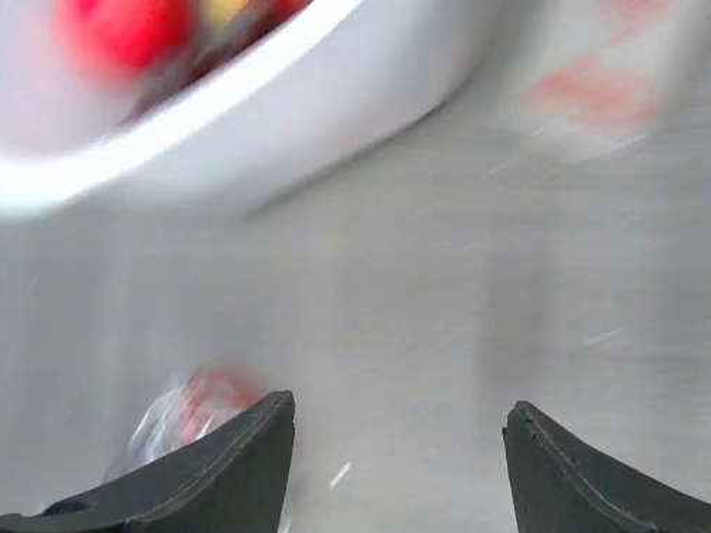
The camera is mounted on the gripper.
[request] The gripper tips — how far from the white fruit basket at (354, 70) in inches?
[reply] 6.3 inches
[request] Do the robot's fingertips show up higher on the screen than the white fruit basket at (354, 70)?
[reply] no
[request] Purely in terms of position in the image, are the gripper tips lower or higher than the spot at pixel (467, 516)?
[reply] higher
